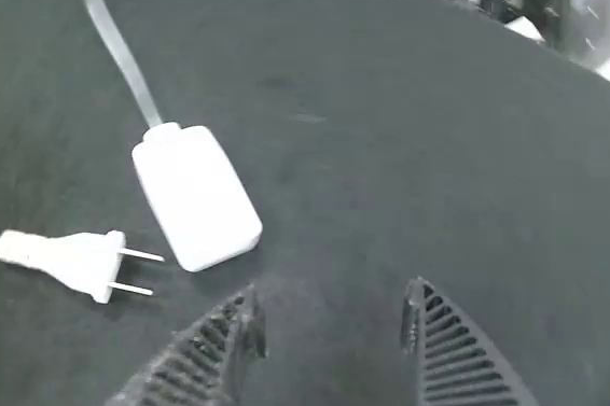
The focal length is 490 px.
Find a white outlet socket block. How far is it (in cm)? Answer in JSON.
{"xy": [195, 195], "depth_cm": 17.5}
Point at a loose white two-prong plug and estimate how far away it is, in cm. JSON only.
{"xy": [72, 261], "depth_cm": 16.7}
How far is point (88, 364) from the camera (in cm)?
16.6
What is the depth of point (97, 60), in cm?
19.7
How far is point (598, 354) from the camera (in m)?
0.221
